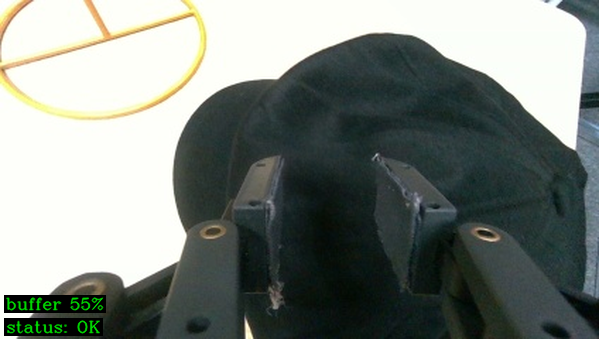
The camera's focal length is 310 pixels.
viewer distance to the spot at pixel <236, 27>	28.6 cm
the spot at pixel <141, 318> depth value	6.1 cm
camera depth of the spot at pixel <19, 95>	22.5 cm
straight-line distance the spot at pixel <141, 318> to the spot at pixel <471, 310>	6.9 cm
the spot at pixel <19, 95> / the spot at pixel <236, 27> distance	17.8 cm
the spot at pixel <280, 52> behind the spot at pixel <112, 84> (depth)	3.8 cm
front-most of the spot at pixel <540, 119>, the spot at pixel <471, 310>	The spot at pixel <471, 310>
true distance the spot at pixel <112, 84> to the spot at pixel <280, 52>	14.2 cm
